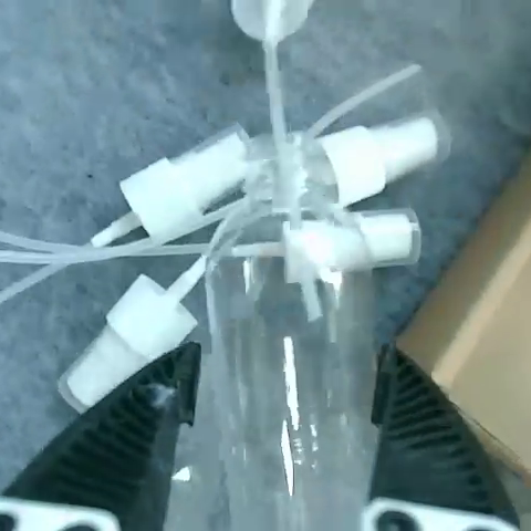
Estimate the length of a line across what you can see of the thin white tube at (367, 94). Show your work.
Actual size: about 4.6 cm
Edges: (306, 134), (416, 64)
Size in the image = sqrt((416 - 306)^2 + (134 - 64)^2) = 130 px
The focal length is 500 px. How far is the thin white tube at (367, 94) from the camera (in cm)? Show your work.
Distance = focal length * actual size / size in the image = 500 * 4.6 / 130 = 17.7 cm
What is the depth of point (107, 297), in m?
0.162
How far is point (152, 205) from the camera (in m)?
0.151
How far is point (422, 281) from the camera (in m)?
0.166
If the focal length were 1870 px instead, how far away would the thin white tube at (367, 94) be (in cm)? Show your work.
Distance = focal length * actual size / size in the image = 1870 * 4.6 / 130 = 66.2 cm
